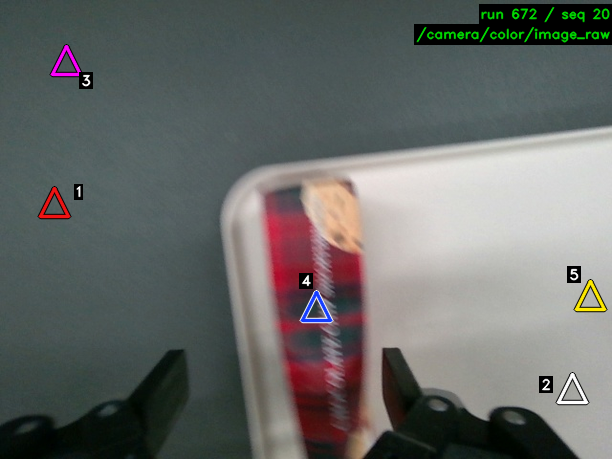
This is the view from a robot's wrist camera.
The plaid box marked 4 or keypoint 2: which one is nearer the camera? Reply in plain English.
That would be the plaid box marked 4.
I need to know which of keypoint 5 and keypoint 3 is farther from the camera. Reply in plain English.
Keypoint 5, by depth.
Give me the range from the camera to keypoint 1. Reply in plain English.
Roughly 21.1 centimeters.
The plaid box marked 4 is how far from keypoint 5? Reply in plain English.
20.9 centimeters or so.
